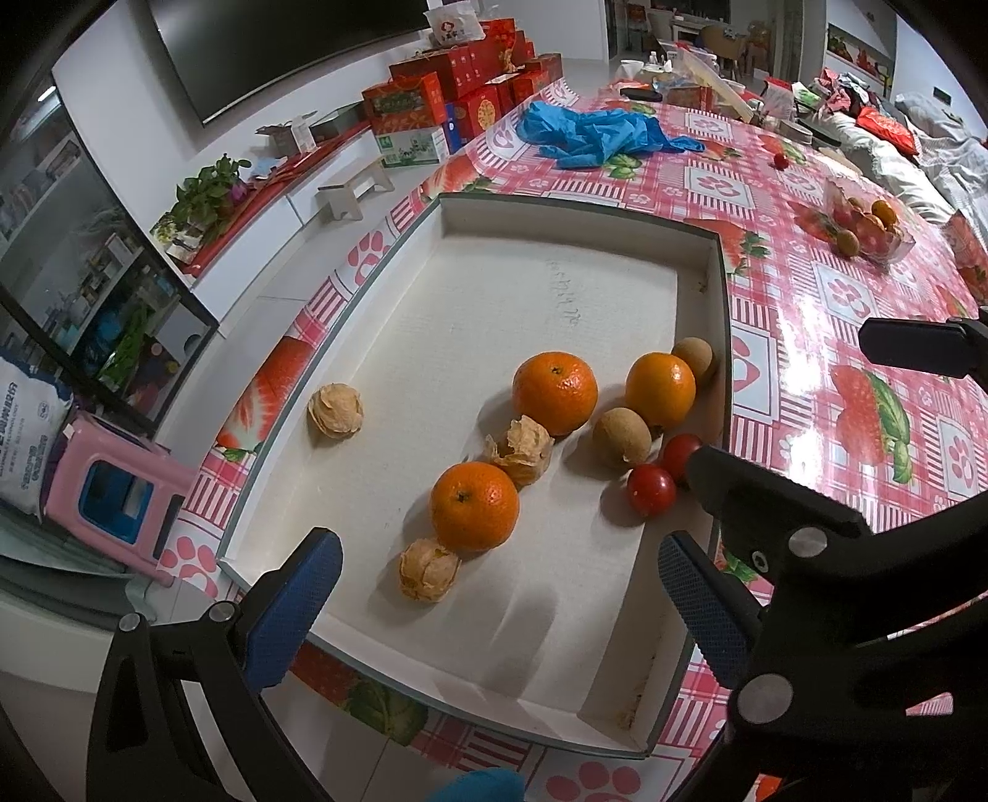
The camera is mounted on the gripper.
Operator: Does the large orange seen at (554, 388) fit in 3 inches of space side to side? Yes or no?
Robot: Yes
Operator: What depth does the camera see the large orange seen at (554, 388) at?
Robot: 6.3 inches
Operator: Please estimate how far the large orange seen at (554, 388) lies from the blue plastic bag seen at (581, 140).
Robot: 13.3 inches
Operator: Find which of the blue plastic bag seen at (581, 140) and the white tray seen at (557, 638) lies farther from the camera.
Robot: The blue plastic bag
